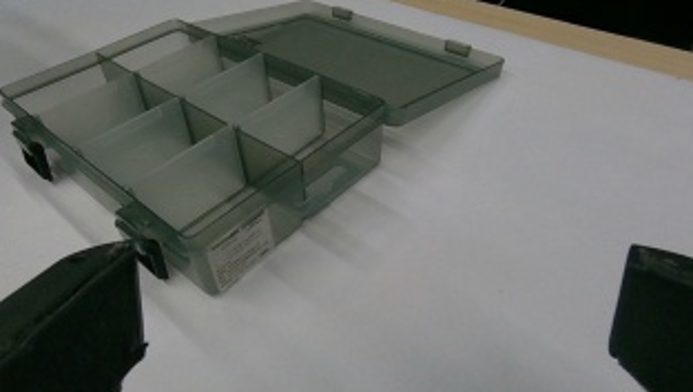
Query: Measure the spot at (472, 231) to the spot at (240, 58), straight line. Give it in mm. A rough figure will do. Tell me briefly.
Result: roughly 194 millimetres
Query: How much more depth does the spot at (578, 158) have than the spot at (435, 308), in mm? A rough figure will do. Tell me briefly.
Result: Estimated 74 millimetres.
Query: Now determine: the spot at (43, 204) or the spot at (240, 58), which is farther from the camera? Tell me briefly.
Result: The spot at (240, 58) is further.
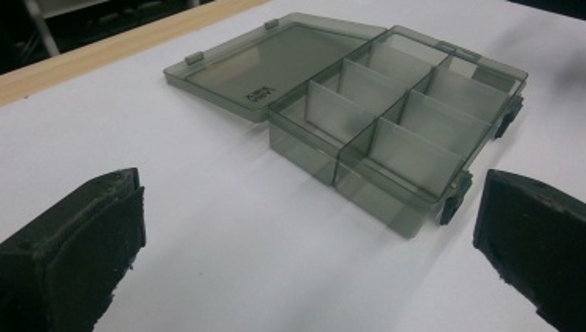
Query: Measure the spot at (455, 173) to the spot at (478, 126), straight line. Give it in mm. A rough figure will do. Tell me briefly.
Result: roughly 59 millimetres
Query: Now determine: the spot at (415, 141) or the spot at (486, 33), which is farther from the camera? Tell me briefly.
Result: The spot at (486, 33) is further.
